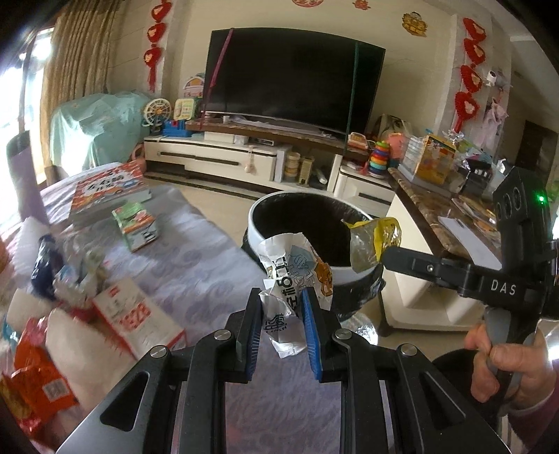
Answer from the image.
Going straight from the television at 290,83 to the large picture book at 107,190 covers 50.4 in.
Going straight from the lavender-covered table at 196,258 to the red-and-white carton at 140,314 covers 4.1 in.
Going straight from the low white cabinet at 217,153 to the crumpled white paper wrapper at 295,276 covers 54.4 in.
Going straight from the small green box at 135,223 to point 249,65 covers 55.4 in.
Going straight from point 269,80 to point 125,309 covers 57.8 in.
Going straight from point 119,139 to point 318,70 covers 56.5 in.
